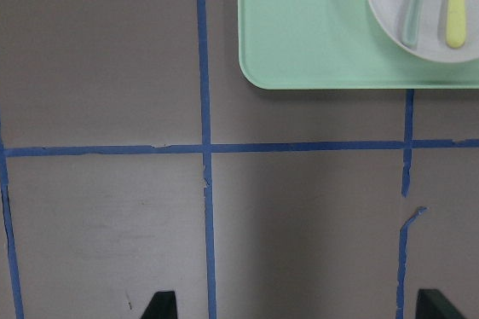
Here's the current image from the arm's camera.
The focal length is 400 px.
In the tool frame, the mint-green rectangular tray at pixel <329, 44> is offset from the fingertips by 5.1 cm to the right, 15.3 cm up and 32.8 cm forward.
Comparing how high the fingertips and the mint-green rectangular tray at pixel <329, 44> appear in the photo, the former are lower.
